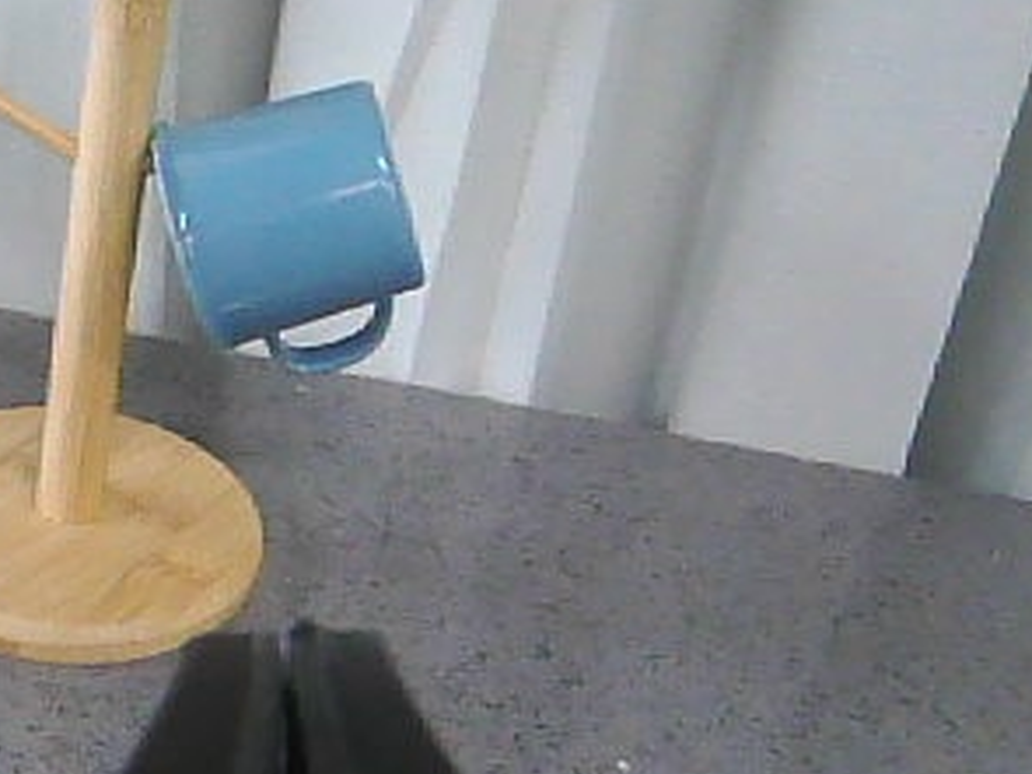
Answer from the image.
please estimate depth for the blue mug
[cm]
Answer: 48.9
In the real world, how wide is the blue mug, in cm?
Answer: 6.8
